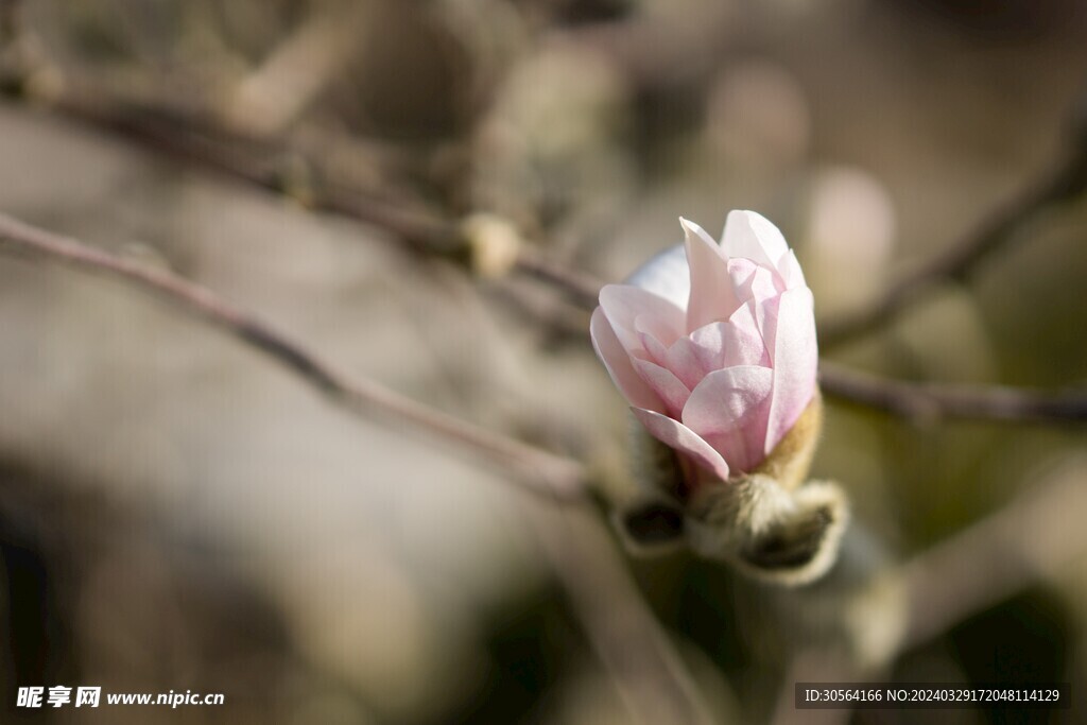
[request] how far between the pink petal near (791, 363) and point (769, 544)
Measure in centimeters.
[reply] around 3.8 cm
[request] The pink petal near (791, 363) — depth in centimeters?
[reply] around 20.2 cm
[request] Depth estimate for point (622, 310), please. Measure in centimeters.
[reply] around 20.9 cm
